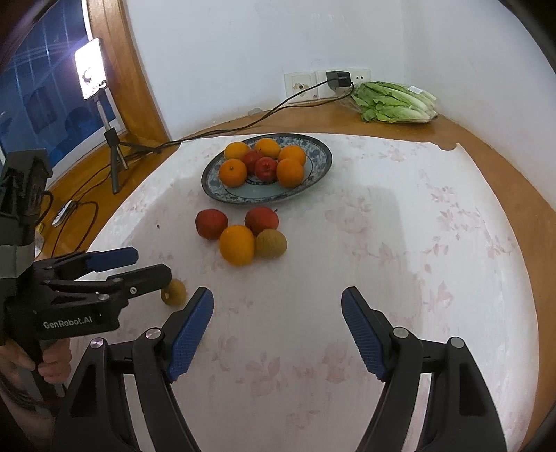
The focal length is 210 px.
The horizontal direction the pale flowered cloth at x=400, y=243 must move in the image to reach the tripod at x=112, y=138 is left.
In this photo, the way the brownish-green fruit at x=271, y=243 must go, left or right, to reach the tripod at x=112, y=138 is left.
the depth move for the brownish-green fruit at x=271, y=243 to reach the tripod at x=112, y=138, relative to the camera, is farther
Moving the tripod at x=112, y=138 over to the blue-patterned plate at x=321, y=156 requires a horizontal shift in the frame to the right.
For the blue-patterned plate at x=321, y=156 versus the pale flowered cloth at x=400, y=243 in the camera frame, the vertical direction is up.
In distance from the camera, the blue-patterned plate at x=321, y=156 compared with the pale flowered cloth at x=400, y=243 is farther.
